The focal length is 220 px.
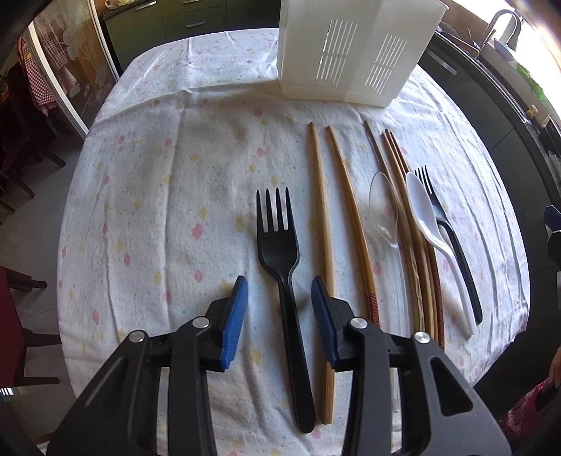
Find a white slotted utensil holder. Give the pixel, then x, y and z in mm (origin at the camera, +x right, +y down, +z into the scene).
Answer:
[354,52], at (67, -157, 134)

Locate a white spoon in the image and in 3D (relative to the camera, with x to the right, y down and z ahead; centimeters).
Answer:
(431,224), at (12.5, -0.4, 14.5)

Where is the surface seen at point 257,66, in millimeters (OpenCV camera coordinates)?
(-27, -202, 211)

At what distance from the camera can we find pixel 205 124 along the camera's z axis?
0.170m

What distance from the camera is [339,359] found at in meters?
0.064

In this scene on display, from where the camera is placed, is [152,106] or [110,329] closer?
[110,329]

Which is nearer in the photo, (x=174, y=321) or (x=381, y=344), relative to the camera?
(x=381, y=344)

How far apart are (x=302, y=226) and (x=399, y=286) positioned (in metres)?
0.085

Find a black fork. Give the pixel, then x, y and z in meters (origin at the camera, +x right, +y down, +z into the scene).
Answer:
(284, 276), at (0.003, 0.029, 0.131)

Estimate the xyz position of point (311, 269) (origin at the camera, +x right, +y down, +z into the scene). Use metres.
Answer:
(0.021, 0.026, 0.136)

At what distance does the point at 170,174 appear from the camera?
15.1cm

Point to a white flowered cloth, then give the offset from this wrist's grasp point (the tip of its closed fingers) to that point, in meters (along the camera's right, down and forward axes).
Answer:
(157, 196), offset (-0.091, -0.060, 0.013)

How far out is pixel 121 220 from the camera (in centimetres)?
13.5

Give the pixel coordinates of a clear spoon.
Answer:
(384, 210)

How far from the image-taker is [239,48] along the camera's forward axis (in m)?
0.233

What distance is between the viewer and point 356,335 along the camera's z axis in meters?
0.071

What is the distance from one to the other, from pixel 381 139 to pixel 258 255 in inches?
6.42

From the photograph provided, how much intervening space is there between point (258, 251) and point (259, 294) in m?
0.027

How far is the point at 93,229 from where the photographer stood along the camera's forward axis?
13.0cm

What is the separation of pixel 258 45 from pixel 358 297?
0.352 m

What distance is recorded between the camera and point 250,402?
103 millimetres

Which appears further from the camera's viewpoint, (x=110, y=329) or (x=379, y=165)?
(x=379, y=165)
